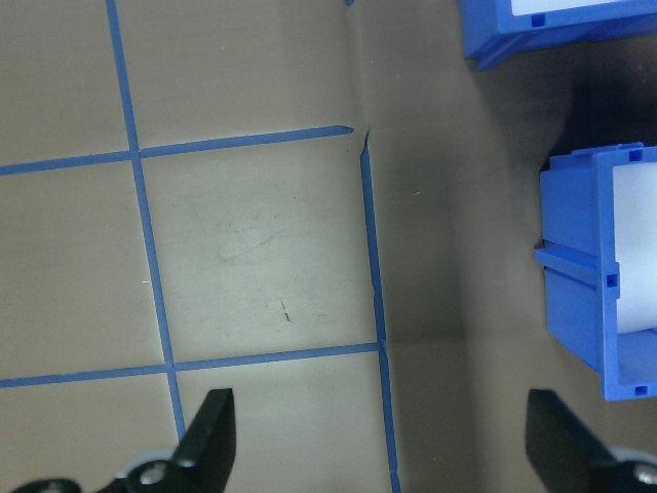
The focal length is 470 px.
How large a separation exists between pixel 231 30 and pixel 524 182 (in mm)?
341

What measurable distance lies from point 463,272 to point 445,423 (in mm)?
176

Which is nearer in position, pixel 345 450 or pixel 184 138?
pixel 184 138

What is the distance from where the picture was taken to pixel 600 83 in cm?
48.4

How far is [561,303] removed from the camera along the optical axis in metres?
0.480

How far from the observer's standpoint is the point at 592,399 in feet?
1.756

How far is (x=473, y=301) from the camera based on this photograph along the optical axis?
52.1 centimetres

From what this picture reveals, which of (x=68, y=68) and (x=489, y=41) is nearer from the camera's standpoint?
(x=489, y=41)

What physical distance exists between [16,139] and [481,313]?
0.534 m

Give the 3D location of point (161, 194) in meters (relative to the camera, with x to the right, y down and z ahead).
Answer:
(-0.184, -0.056, 0.510)

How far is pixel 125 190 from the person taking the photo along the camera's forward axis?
0.509 m

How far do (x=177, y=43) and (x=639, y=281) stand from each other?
20.74 inches

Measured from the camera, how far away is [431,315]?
1.719 ft

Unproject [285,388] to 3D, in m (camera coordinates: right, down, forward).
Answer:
(-0.053, 0.161, 0.540)

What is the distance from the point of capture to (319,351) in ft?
1.748

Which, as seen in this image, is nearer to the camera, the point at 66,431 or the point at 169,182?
the point at 169,182

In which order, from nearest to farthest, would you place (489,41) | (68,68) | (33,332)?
(489,41) → (68,68) → (33,332)

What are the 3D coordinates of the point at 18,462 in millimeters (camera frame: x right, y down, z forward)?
(-372, 256, 560)

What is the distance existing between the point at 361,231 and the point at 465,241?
112 millimetres

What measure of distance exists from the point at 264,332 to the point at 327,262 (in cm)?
10.7

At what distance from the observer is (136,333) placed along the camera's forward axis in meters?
0.533

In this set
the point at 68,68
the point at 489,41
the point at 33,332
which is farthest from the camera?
the point at 33,332

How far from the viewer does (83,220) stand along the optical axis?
1.689 ft
